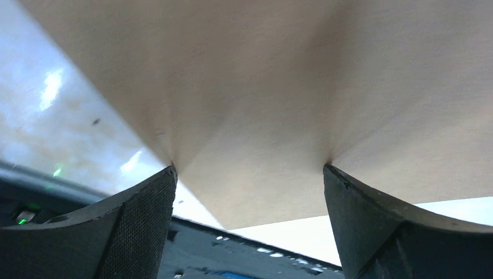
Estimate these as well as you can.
Need depth of the brown backing board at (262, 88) from the camera. Reply in plain English.
11.8 cm or so.
Is the brown backing board within 4.1 cm of the gripper's line of approach? (yes/no)
No
